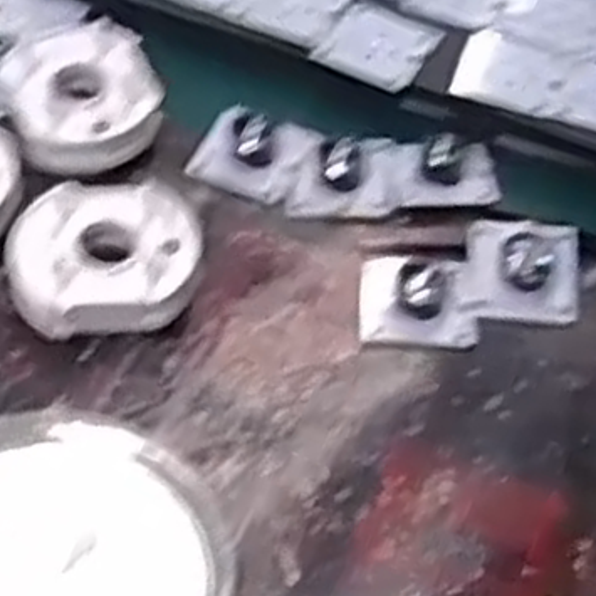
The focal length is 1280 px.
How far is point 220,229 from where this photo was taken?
1.793ft

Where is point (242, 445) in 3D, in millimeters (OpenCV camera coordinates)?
(-21, 56, 481)

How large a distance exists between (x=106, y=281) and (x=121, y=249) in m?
0.026

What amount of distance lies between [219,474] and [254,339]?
0.210 feet

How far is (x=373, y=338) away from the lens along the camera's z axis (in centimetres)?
51.4

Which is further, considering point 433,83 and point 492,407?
point 433,83

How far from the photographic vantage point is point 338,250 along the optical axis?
0.545 meters

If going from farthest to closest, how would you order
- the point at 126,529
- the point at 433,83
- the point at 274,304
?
the point at 433,83, the point at 274,304, the point at 126,529

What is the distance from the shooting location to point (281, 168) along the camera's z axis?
564 millimetres

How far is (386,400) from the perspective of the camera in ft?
1.629

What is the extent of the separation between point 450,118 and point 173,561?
0.787 feet

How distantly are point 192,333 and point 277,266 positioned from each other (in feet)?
0.174

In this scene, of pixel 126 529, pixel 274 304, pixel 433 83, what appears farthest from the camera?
pixel 433 83

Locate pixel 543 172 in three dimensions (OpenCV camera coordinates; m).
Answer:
(0.109, -0.056, 0.576)

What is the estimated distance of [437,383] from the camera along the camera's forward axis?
0.503 meters

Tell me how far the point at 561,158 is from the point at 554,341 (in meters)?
0.093

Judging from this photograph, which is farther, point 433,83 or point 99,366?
point 433,83

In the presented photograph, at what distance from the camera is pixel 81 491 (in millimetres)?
465

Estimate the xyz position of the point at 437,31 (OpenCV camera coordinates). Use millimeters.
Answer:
(63, -121, 588)

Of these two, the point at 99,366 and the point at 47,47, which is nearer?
the point at 99,366

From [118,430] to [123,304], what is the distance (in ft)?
0.161

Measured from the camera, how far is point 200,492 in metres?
0.462

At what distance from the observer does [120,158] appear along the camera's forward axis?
557 millimetres
